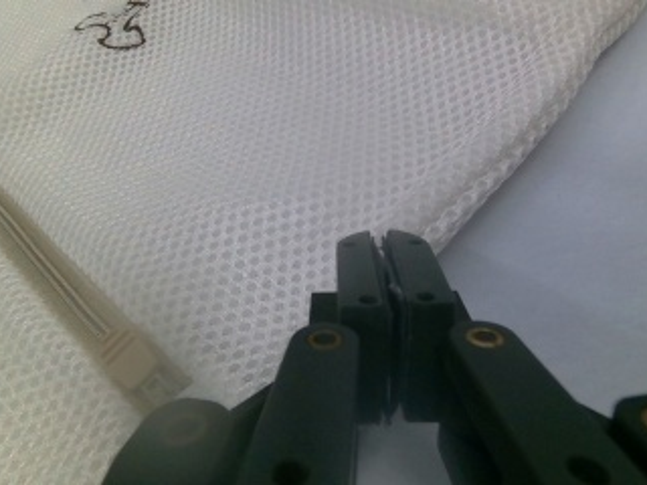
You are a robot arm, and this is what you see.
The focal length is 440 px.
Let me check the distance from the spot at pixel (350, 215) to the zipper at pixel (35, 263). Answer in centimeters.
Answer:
10 cm
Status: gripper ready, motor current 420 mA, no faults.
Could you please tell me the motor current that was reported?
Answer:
The reported motor current is 420 mA.
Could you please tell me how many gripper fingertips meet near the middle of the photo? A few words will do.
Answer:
Two fingertips
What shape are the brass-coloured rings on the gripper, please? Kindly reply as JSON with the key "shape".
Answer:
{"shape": "round"}
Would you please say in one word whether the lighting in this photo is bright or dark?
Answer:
Bright
